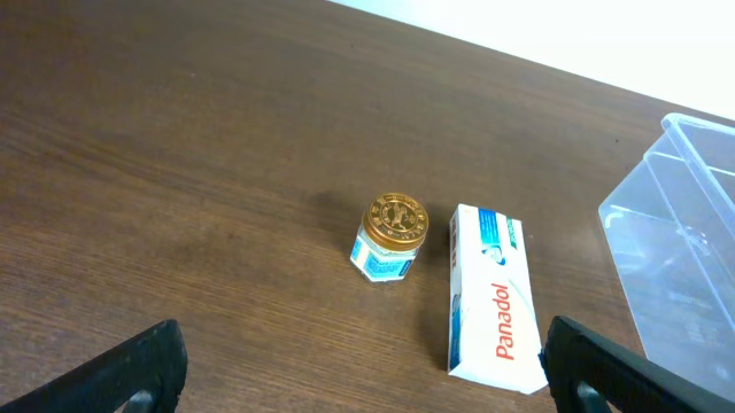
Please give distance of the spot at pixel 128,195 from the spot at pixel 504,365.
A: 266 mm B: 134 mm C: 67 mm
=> A: 266 mm
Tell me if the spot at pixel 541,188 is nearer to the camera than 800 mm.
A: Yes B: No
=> A: Yes
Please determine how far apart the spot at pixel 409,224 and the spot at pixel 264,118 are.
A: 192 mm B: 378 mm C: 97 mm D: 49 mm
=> A: 192 mm
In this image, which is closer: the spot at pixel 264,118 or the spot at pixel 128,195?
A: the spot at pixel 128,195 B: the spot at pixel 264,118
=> A: the spot at pixel 128,195
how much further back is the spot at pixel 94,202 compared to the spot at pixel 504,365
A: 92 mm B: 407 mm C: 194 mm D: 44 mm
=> D: 44 mm
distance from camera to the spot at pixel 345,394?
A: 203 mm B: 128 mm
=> A: 203 mm
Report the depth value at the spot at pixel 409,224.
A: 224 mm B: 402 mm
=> A: 224 mm
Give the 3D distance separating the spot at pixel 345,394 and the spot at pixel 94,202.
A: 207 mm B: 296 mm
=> A: 207 mm
